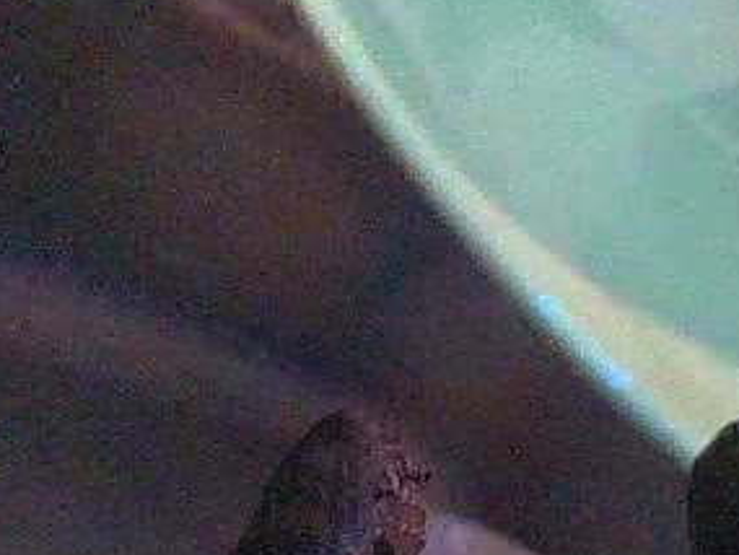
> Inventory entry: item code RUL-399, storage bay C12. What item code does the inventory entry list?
RUL-399
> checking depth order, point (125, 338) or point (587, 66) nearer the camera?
point (587, 66)
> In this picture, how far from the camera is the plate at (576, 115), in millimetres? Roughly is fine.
178
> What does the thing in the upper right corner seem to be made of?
It looks like something smooth and slightly shiny, perhaps glazed ceramic or plastic.
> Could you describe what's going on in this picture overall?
This is a blurry, grainy close-up of a pale green item with a curved, lighter rim, filling the upper right over a dark brownish-purple surface. A dark, rough-looking tip pokes in from the bottom and another dark shape sits at the right edge, probably the gripper's fingers.
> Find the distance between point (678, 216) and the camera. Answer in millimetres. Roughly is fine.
187
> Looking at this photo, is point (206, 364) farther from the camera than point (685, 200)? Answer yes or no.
Yes.
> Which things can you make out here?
I can make out part of a pale green dish-like item with a curved rim, a dark surface, and two dark shapes at the edges that are probably gripper fingertips.
